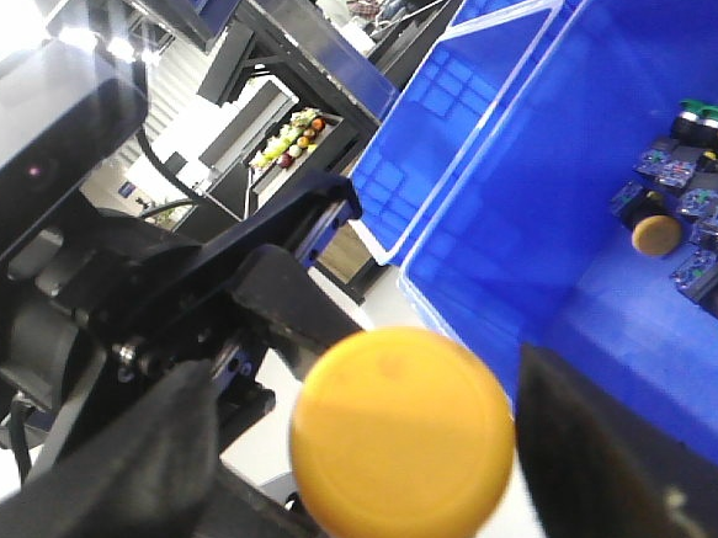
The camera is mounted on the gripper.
Please report the left/right offset of the yellow button seen at <403, 426> from the gripper. Give it in millimetres. Return JSON. Count right as positive.
=> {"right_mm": 5}
